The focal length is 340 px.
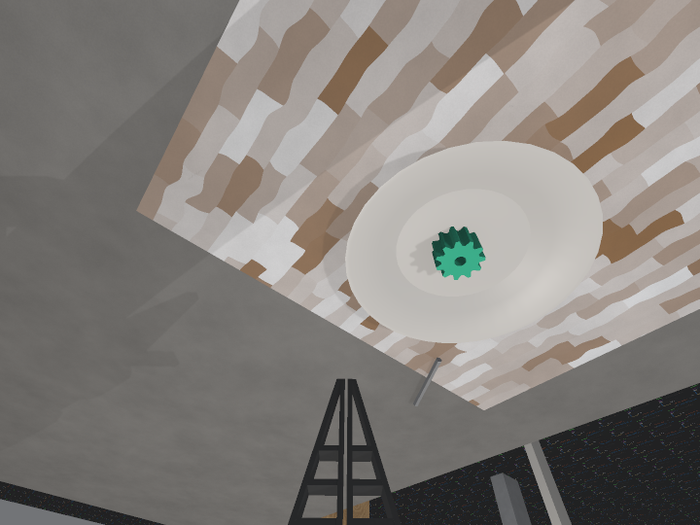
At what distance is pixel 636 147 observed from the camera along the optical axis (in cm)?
20.8

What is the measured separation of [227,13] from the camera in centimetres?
17.6

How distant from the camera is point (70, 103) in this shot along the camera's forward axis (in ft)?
0.675

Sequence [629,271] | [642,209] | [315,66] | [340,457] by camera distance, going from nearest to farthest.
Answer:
[340,457]
[315,66]
[642,209]
[629,271]

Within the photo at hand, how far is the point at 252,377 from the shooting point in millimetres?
373

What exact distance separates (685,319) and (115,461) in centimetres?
72.6

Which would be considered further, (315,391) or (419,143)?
(315,391)

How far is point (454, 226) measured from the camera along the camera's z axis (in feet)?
0.792

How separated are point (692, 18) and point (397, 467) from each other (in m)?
0.539

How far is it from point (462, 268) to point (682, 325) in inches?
8.96

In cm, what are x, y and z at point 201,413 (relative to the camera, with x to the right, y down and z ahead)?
(-18.3, 18.6, 42.3)

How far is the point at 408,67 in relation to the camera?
0.612 feet

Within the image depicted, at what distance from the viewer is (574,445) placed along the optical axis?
6.654ft

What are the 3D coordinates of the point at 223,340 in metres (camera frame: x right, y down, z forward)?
(-0.124, 0.077, 0.336)

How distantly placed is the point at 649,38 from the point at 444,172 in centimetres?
11.7

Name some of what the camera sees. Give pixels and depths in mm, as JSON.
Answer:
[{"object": "gear", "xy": [456, 248], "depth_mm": 230}, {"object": "plate", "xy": [511, 222], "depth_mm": 238}]

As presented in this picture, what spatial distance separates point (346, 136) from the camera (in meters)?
0.210
